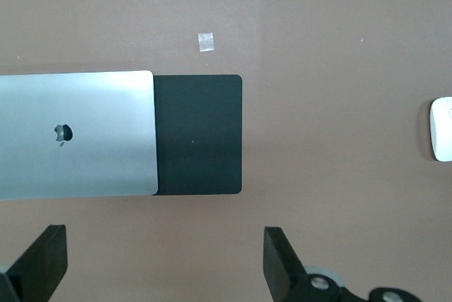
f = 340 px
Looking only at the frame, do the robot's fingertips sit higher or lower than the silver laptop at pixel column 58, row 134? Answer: lower
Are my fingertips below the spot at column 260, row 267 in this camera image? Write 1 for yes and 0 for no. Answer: 0
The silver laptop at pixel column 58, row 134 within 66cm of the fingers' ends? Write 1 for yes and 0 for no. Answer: 1
